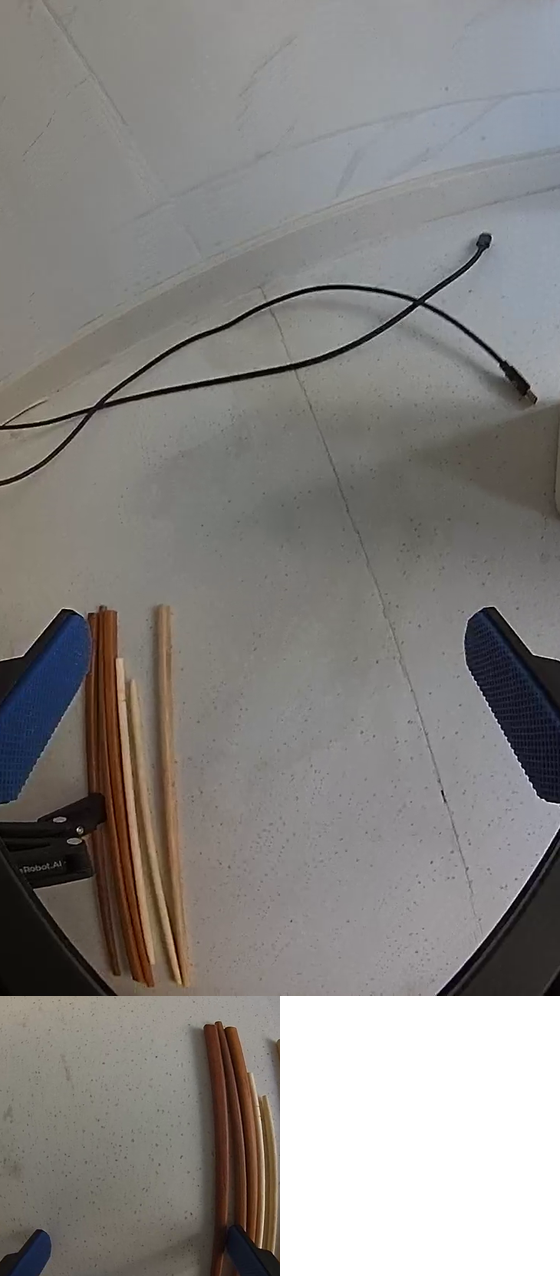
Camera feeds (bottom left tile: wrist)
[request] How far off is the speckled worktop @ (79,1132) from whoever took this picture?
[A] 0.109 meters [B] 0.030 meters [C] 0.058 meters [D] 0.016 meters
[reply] A
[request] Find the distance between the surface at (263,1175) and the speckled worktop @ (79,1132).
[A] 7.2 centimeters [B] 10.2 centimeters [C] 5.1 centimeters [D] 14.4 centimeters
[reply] B
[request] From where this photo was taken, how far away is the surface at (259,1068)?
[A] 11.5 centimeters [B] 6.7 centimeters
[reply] A
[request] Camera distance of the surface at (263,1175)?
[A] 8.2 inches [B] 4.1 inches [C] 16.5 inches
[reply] B
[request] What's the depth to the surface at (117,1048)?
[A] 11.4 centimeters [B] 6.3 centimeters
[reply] A
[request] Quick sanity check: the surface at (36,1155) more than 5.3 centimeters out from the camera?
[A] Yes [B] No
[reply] A
